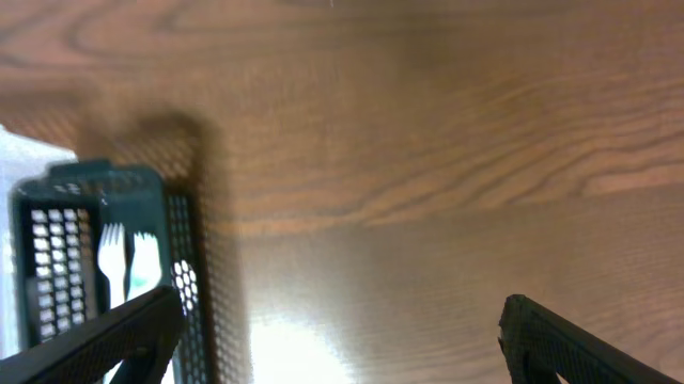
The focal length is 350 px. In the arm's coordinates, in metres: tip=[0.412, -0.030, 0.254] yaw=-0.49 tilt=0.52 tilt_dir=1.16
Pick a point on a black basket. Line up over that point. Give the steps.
Black basket: pixel (91, 193)
Going straight down, the gripper lands at: (351, 247)
Gap right in the picture ≈ -0.252 m
Gap up in the picture ≈ 0.052 m
Picture right, in the arm's axes = (cos(yaw), sin(yaw)) = (cos(-0.49), sin(-0.49)) = (0.882, -0.471)
Picture up, in the arm's axes = (-sin(yaw), cos(yaw)) = (0.471, 0.882)
Move = gap right · picture right + gap up · picture up = -0.252 · (0.882, -0.471) + 0.052 · (0.471, 0.882) = (-0.198, 0.165) m
New position = tip + move = (0.412, -0.030) + (-0.198, 0.165) = (0.214, 0.135) m
Distance to move = √((-0.198)² + 0.165²) = 0.258 m
Already lined up (within 0.02 m)? 0.258 ≥ 0.02, so no
